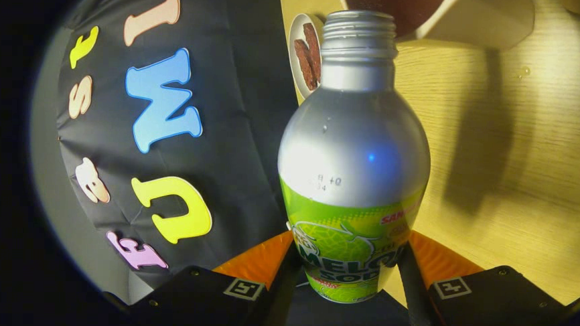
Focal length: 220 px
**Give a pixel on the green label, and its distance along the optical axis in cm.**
(x=345, y=239), 8.7 cm

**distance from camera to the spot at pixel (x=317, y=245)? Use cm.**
9.8 cm.

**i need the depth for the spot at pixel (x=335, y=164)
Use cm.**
7.2 cm.

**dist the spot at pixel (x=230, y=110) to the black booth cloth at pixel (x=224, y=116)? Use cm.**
3.3 cm.

